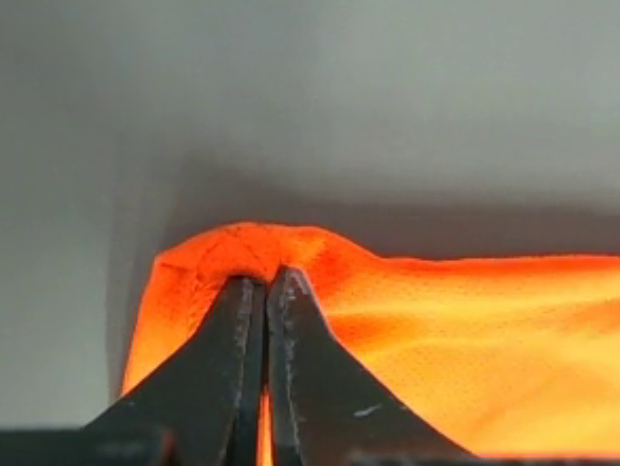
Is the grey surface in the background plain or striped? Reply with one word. Plain
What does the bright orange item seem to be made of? Thin mesh-like fabric
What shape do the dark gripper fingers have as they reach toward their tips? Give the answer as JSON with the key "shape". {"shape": "tapered"}
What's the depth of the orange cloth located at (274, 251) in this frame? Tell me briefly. The depth is 0.158 meters.
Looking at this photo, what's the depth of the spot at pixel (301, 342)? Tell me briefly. That's 0.106 meters.
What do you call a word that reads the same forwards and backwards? A palindrome
